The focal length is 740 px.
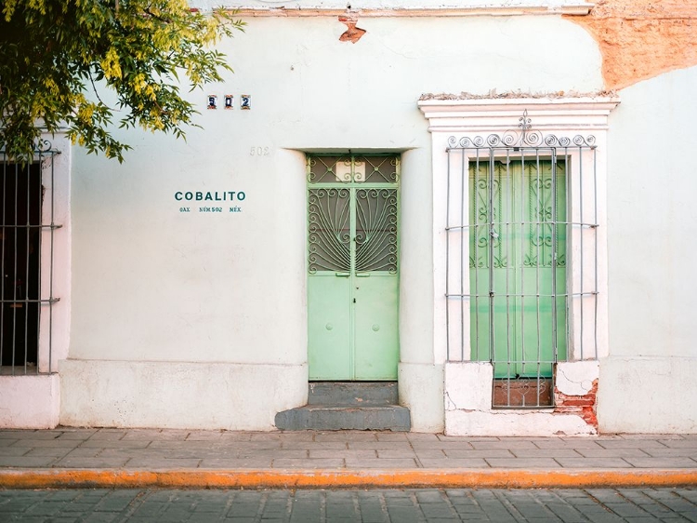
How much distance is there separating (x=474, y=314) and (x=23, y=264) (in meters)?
4.99

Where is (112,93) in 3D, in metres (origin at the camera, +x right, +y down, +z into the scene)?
(-2.52, -1.80, 7.98)

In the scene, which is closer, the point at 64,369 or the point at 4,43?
the point at 4,43

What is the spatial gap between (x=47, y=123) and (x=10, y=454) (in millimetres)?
2988

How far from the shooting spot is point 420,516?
5508mm

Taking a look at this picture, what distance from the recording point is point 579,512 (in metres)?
5.61

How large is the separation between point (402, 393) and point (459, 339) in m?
0.83

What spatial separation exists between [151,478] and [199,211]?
2.90 meters

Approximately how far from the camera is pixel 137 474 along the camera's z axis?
6.21 meters

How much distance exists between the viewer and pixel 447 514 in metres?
5.56

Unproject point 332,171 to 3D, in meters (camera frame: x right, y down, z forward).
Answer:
(-0.18, -0.99, 8.24)

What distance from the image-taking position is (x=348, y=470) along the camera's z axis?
6.28 metres

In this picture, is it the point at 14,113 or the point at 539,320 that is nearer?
the point at 14,113

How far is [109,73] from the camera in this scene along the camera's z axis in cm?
586

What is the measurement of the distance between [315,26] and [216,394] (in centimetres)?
401

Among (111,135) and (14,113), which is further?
(111,135)

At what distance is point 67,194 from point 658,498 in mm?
6379

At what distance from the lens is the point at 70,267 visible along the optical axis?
26.0ft

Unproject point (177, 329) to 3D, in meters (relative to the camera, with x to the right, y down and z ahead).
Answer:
(-1.81, 0.72, 7.90)

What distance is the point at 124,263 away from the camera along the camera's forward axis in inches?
312

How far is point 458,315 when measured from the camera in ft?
25.7
